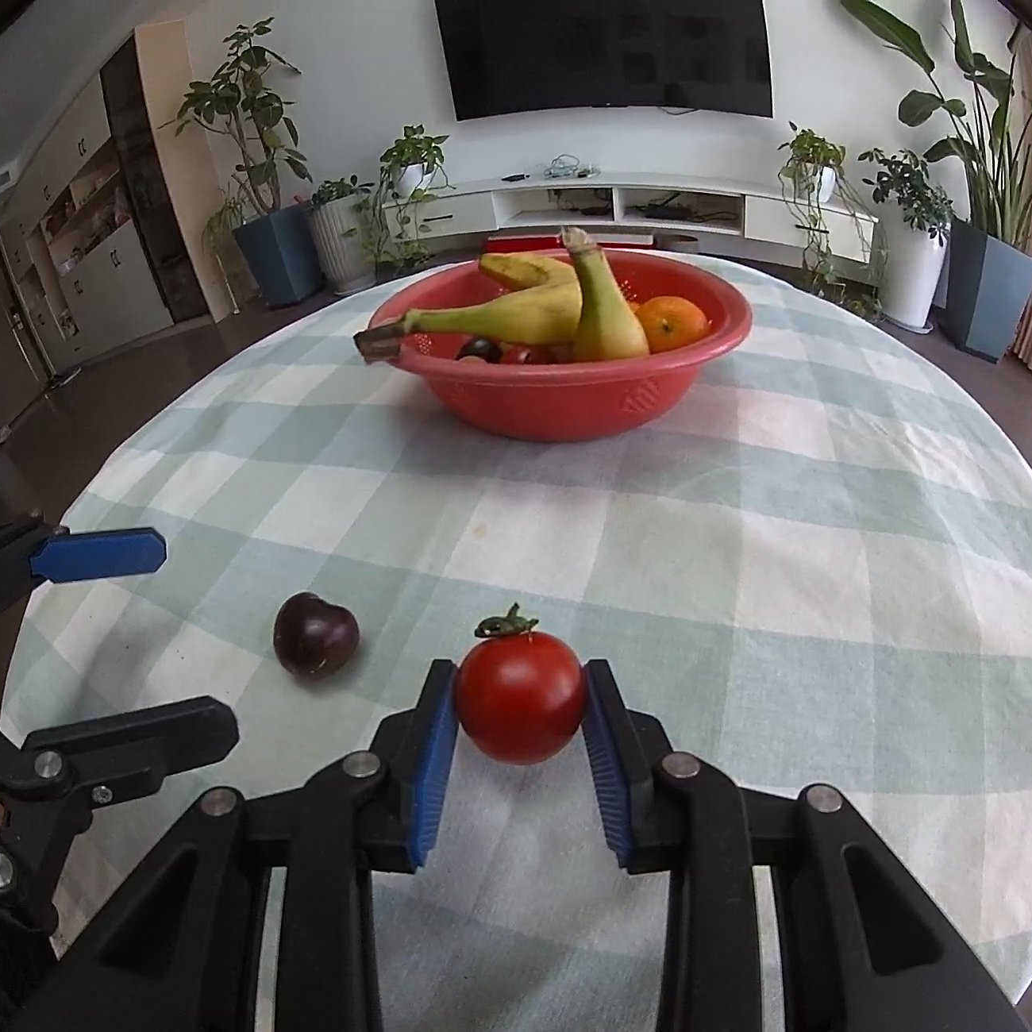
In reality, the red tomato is 1.2 inches wide.
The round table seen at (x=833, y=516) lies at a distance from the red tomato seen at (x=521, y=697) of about 6.2 inches.
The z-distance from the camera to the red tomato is 4.0 inches.
